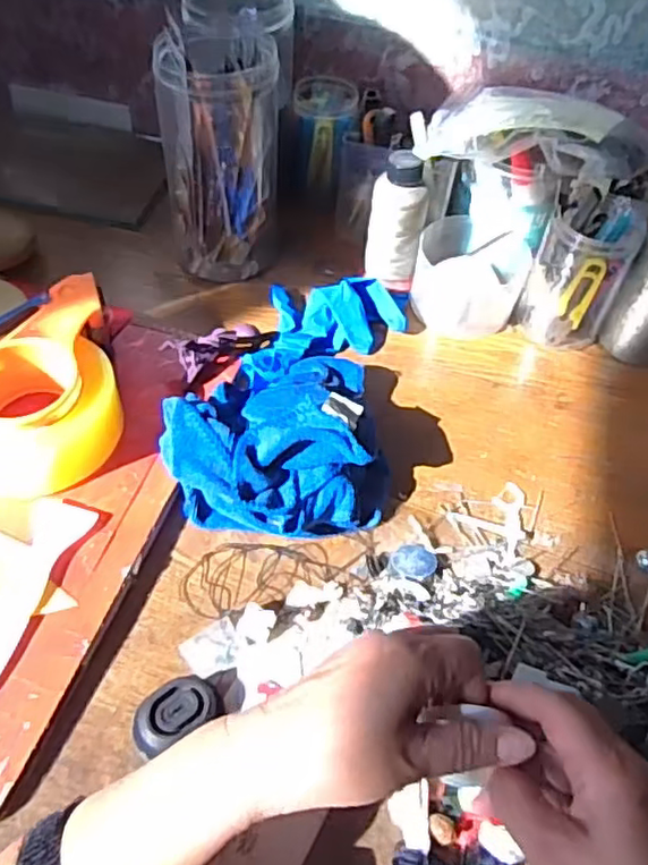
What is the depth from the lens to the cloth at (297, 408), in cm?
55.6
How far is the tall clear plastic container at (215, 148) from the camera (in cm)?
64.2
